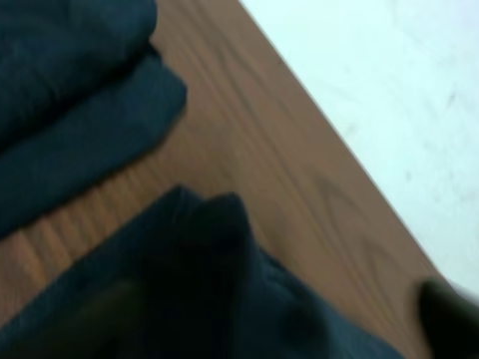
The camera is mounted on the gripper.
camera to the navy cloth near (234, 309) distance pls
211 mm.
For the navy cloth near (234, 309), what's the left/right correction for the gripper?
Left: 28 mm.
How much up-down offset separates the navy cloth near (234, 309) from the TCP's approach line in the tool frame?
Down: 97 mm.
